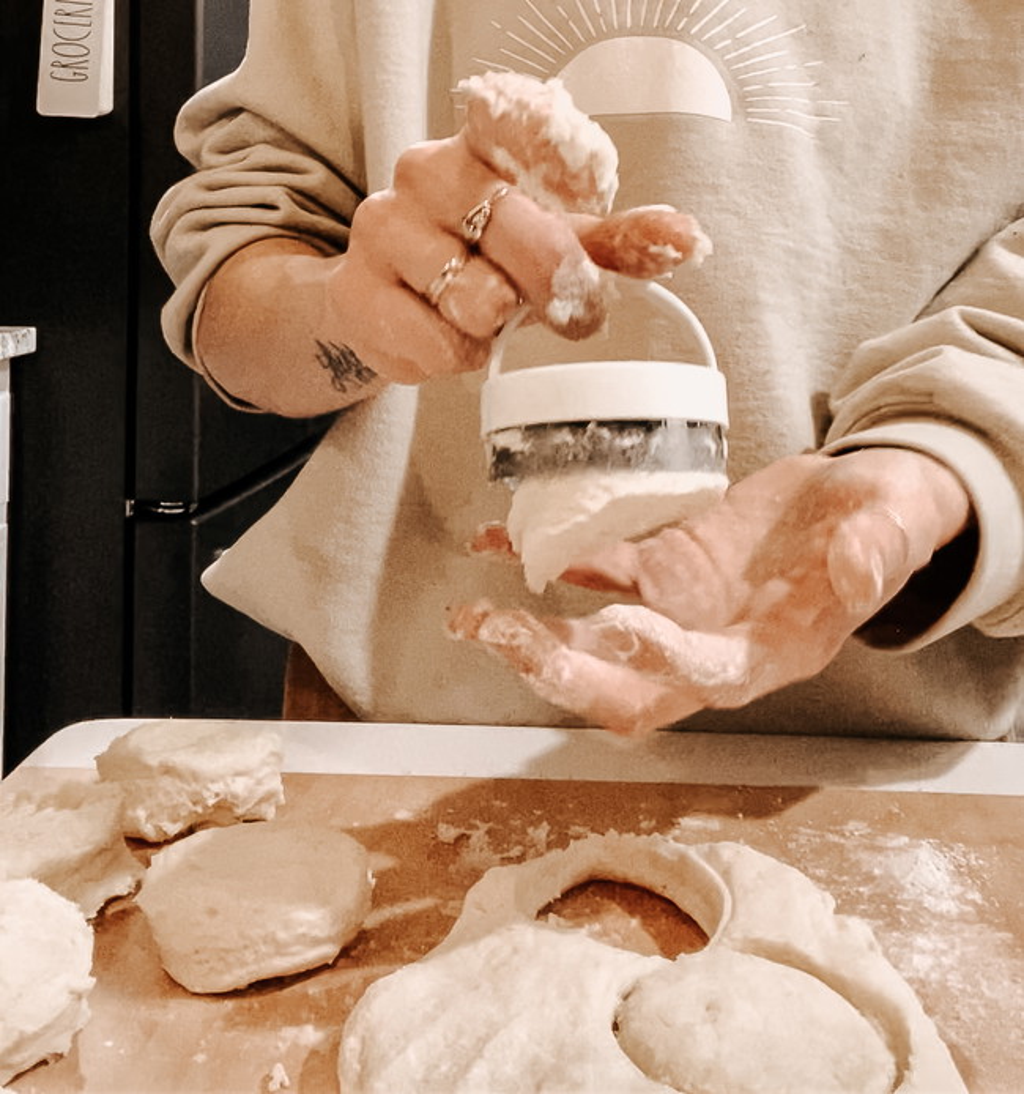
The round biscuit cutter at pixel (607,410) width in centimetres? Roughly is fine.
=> 7cm.
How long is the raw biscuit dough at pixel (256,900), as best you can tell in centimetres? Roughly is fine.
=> 7cm.
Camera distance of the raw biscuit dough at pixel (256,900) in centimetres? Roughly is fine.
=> 52cm.
